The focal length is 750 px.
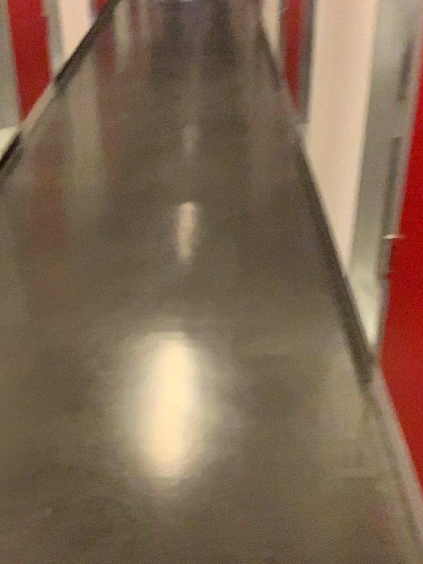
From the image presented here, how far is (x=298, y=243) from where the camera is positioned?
10.1 feet

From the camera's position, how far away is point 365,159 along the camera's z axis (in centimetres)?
205

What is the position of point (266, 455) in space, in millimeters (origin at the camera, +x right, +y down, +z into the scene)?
(145, 452, 1951)

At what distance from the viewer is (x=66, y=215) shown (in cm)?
333

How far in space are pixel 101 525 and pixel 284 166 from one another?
2.48 metres

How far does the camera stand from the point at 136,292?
272 cm

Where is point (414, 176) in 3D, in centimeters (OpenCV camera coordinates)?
(43, -22, 163)

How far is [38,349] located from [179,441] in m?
0.64

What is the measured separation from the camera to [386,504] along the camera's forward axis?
5.82 ft

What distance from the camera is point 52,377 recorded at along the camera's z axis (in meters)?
2.25

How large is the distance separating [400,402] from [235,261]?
1287 millimetres

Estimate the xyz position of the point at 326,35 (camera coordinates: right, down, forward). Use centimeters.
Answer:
(39, -84, 264)

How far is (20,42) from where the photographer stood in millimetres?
4660

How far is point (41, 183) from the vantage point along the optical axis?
368cm

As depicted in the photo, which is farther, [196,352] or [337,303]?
[337,303]

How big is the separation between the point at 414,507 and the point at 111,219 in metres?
2.03

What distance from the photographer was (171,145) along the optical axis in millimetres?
4177

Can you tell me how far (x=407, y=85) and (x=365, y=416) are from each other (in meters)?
0.88

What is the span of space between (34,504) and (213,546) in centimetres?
45
